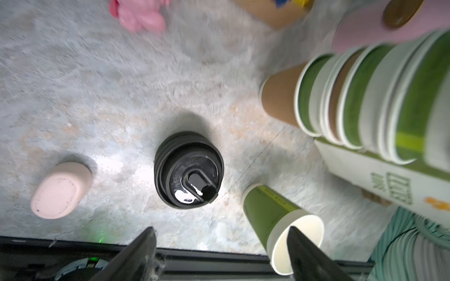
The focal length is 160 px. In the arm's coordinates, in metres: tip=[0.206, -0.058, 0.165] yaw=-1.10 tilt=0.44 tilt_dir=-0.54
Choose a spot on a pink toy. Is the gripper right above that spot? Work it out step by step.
Pink toy: pixel (138, 14)
Spot straight below the gripper: (188, 171)
Error right in the picture ~ -0.037 m
Error up in the picture ~ 0.152 m
Picture right, in the arm's axes = (cos(yaw), sin(yaw)) = (cos(-1.10), sin(-1.10)) = (0.454, -0.891)
Picture up, in the arm's axes = (-sin(yaw), cos(yaw)) = (0.891, 0.454)
Move = error right * picture right + error up * picture up = -0.037 * (0.454, -0.891) + 0.152 * (0.891, 0.454) = (0.119, 0.102) m
New position = tip + move = (0.206, -0.058) + (0.119, 0.102) = (0.325, 0.044) m
Distance to move = sqrt(0.119**2 + 0.102**2) = 0.157 m
Lined up (within 0.02 m)? 0.157 >= 0.02, so no
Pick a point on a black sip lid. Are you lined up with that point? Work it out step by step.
Black sip lid: pixel (188, 158)
Spot straight below the gripper: (188, 171)
Error right in the picture ~ 0.000 m
Error up in the picture ~ 0.015 m
Picture right, in the arm's axes = (cos(yaw), sin(yaw)) = (cos(-1.10), sin(-1.10)) = (0.454, -0.891)
Picture up, in the arm's axes = (-sin(yaw), cos(yaw)) = (0.891, 0.454)
Move = error right * picture right + error up * picture up = 0.000 * (0.454, -0.891) + 0.015 * (0.891, 0.454) = (0.013, 0.007) m
New position = tip + move = (0.206, -0.058) + (0.013, 0.007) = (0.219, -0.051) m
Distance to move = sqrt(0.013**2 + 0.007**2) = 0.015 m
Lined up (within 0.02 m)? 0.015 < 0.02, so yes
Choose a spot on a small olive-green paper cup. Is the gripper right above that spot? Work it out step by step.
Small olive-green paper cup: pixel (271, 212)
Spot straight below the gripper: (188, 171)
Error right in the picture ~ 0.107 m
Error up in the picture ~ -0.067 m
Picture right, in the arm's axes = (cos(yaw), sin(yaw)) = (cos(-1.10), sin(-1.10)) = (0.454, -0.891)
Picture up, in the arm's axes = (-sin(yaw), cos(yaw)) = (0.891, 0.454)
Move = error right * picture right + error up * picture up = 0.107 * (0.454, -0.891) + (-0.067) * (0.891, 0.454) = (-0.011, -0.126) m
New position = tip + move = (0.206, -0.058) + (-0.011, -0.126) = (0.195, -0.184) m
Distance to move = sqrt((-0.011)**2 + (-0.126)**2) = 0.126 m
Lined up (within 0.02 m)? 0.126 >= 0.02, so no
